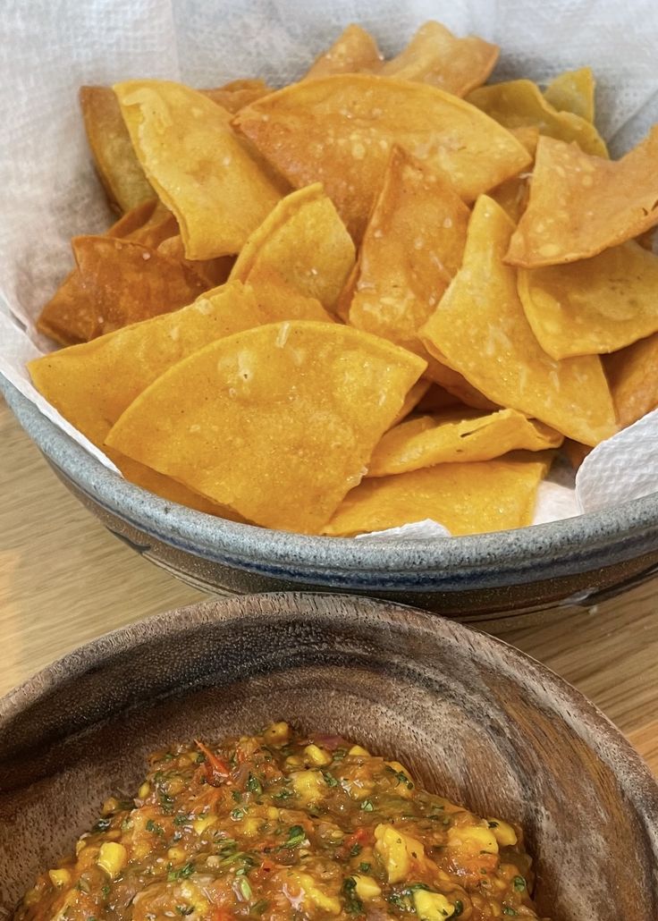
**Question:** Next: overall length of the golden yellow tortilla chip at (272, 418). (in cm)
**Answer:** approx. 8.0 cm

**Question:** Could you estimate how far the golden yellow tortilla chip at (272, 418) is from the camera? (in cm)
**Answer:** approx. 37.1 cm

